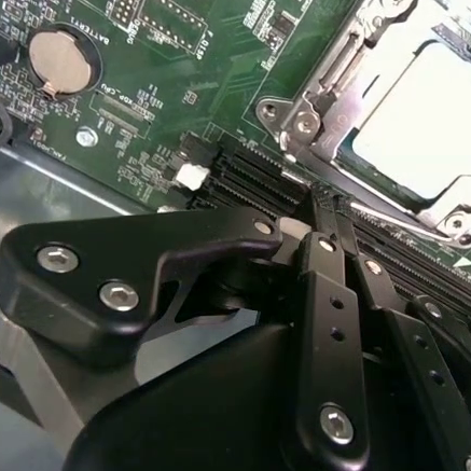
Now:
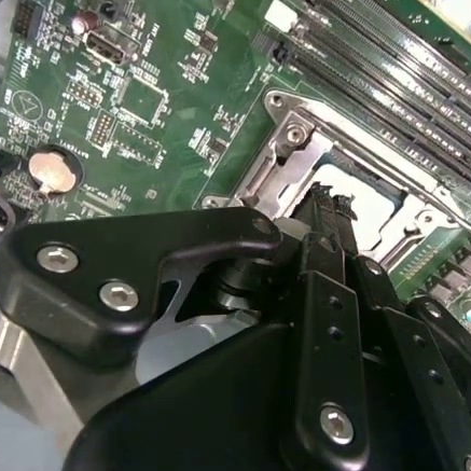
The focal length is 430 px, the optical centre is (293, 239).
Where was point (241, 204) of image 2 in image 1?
[311, 107]
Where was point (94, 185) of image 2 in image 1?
[115, 86]
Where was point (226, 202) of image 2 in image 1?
[288, 108]
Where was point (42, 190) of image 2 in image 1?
[47, 88]
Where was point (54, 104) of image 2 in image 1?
out of view
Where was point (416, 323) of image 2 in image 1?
on the gripper
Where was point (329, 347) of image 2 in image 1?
on the gripper
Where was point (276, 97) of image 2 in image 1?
out of view
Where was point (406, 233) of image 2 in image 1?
out of view
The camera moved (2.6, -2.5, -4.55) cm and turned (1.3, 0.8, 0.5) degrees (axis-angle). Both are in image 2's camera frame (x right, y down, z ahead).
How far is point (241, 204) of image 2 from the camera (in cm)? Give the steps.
Same point in image 1: (311, 107)
Lens distortion: small
Without the rotation = (311, 107) rotated by (-1.3, -0.8, -0.5) degrees = (304, 118)
Shift in y = 118 - 204 = -86 px
Pixels from centre = 118 - 239 = -121 px
Depth = (focal length · move down - pixels from centre · move ahead) / shift = (430 · (-2.5) - (-121) · (-4.55)) / (-86) = (-1075 - 550.55) / (-86) = -1625.55 / (-86) = 18.9 cm
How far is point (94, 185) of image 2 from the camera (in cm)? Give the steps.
Same point in image 1: (115, 86)
Lens distortion: small
Without the rotation = (115, 86) rotated by (-1.3, -0.8, -0.5) degrees = (108, 98)
Shift in y = 98 - 185 = -87 px
Pixels from centre = 98 - 239 = -141 px
Depth = (focal length · move down - pixels from centre · move ahead) / shift = (430 · (-2.5) - (-141) · (-4.55)) / (-87) = (-1075 - 641.55) / (-87) = -1716.55 / (-87) = 19.7 cm
